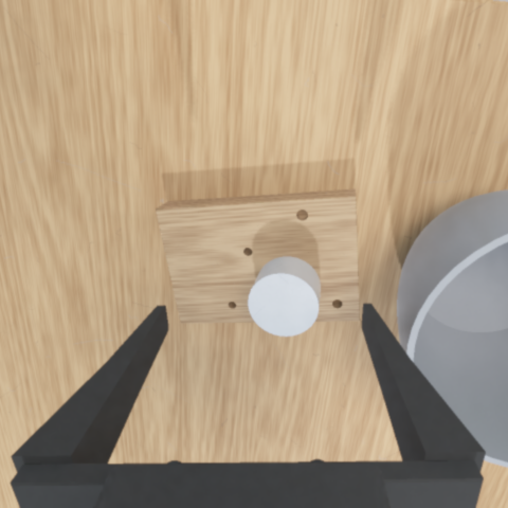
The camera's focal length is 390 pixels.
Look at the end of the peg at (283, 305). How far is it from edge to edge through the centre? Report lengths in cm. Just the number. 4
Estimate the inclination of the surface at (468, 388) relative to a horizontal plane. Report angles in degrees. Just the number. 83
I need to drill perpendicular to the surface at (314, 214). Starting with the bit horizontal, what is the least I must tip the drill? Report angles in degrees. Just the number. 90
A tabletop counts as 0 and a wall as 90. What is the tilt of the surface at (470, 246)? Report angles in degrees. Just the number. 90
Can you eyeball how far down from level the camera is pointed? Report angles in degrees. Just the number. 65
